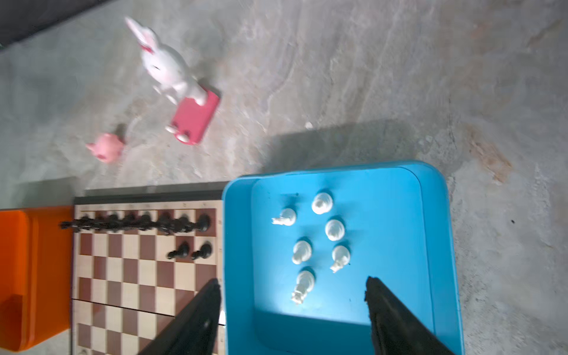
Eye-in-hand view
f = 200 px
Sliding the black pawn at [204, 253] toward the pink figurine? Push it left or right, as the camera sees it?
left
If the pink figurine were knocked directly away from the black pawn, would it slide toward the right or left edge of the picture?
left
